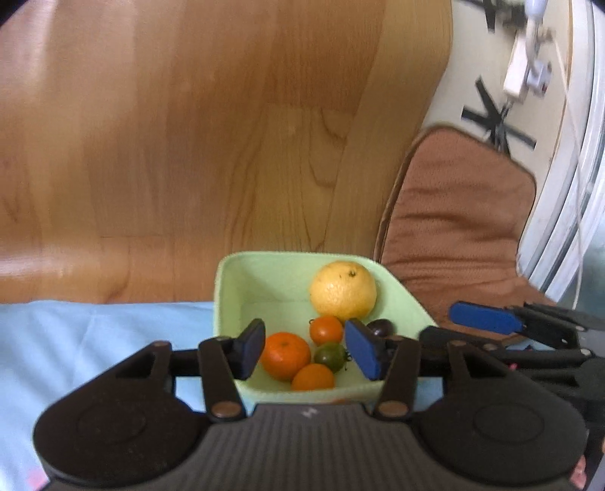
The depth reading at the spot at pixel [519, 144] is 35 cm.
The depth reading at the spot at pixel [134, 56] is 16 cm.
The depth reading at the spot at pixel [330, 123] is 25 cm.
